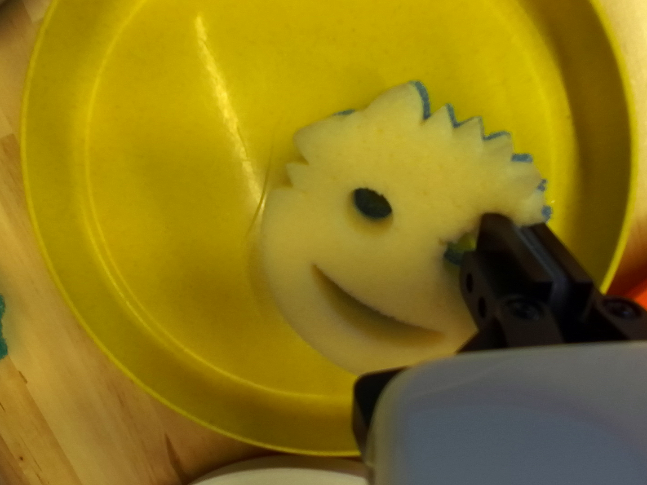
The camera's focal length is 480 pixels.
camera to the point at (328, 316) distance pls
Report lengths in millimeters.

Depth: 181 millimetres.

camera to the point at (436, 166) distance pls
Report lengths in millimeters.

Depth: 153 millimetres.

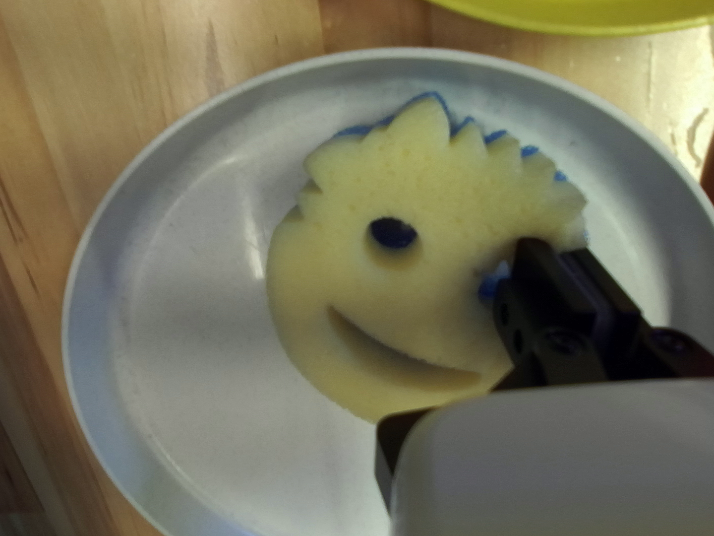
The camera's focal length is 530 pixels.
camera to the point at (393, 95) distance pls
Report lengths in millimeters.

Depth: 176 millimetres.

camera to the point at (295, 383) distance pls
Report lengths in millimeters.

Depth: 226 millimetres.

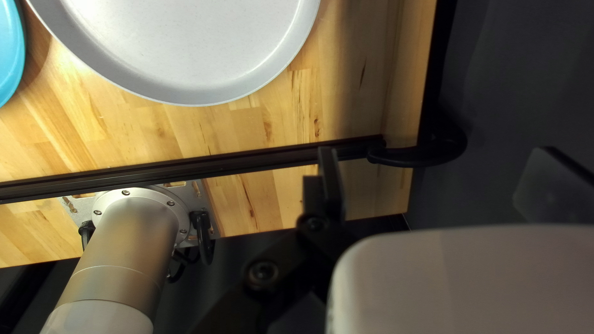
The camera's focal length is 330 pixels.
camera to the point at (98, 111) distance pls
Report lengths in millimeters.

Depth: 361 millimetres.

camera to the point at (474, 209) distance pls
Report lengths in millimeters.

Depth: 452 millimetres.

